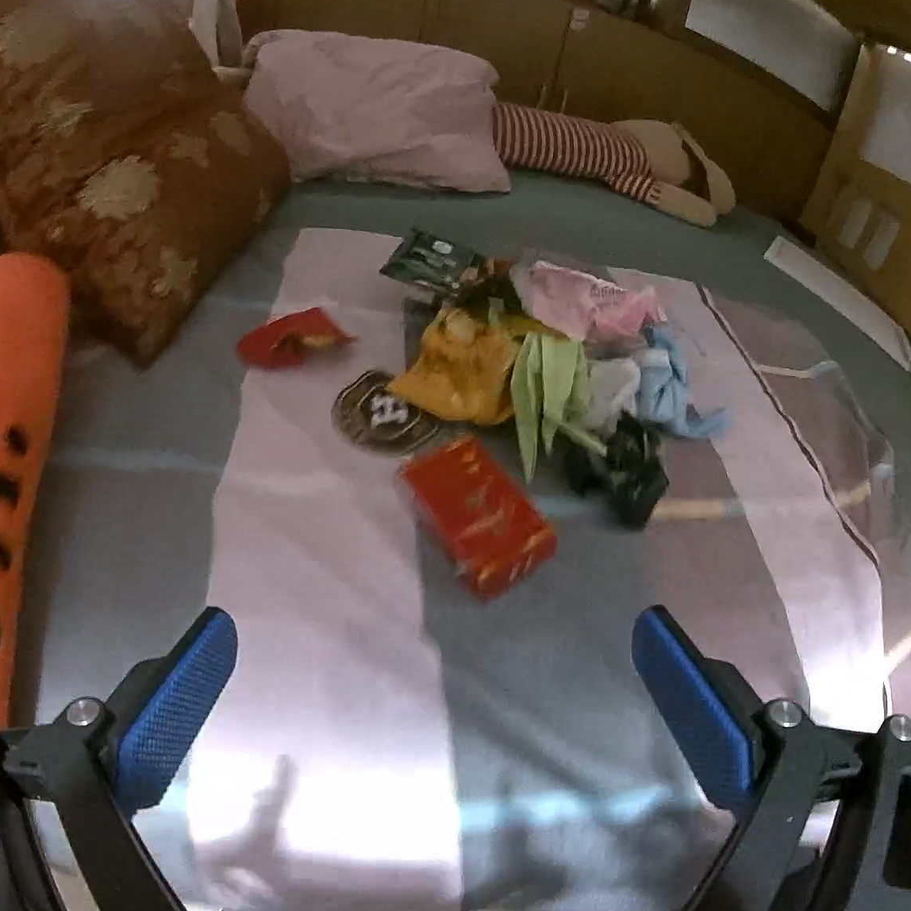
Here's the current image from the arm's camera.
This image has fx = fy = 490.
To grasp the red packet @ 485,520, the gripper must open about fifty-seven millimetres.
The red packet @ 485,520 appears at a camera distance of two hundred seventy-seven millimetres.
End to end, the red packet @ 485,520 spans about ninety-three millimetres.
